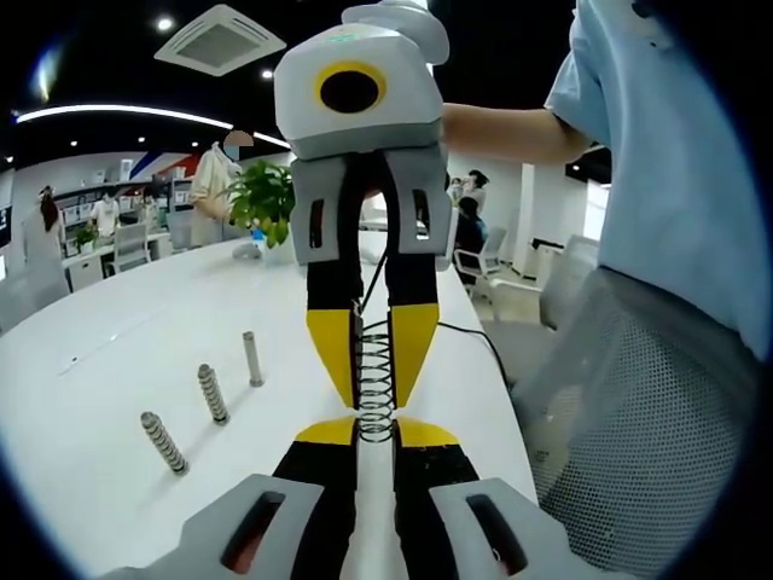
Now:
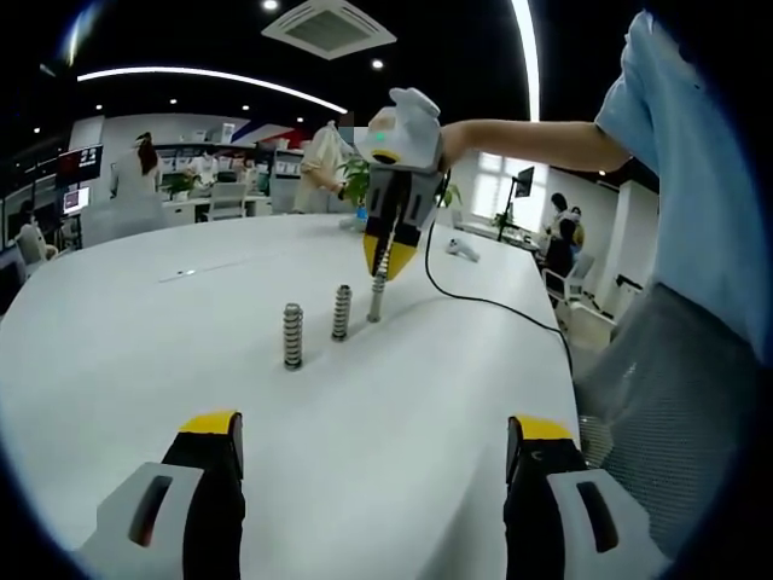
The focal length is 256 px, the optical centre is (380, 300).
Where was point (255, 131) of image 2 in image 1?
[152, 162]
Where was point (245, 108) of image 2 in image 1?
[141, 139]
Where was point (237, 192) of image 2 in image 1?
[139, 234]
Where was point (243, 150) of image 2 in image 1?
[142, 186]
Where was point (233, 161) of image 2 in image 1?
[133, 199]
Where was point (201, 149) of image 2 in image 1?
[101, 192]
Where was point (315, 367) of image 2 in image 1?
[202, 466]
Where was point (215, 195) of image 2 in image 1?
[118, 240]
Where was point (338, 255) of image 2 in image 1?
[226, 295]
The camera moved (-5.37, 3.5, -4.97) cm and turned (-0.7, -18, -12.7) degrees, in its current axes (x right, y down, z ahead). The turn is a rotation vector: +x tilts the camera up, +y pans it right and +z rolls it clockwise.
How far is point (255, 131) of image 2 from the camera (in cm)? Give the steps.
Match in image 1: (152, 162)
Lens distortion: too large to triangulate
Depth: about 438.2 cm
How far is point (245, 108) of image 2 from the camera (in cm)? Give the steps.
Match in image 1: (141, 139)
Lens distortion: too large to triangulate
Depth: about 393.1 cm
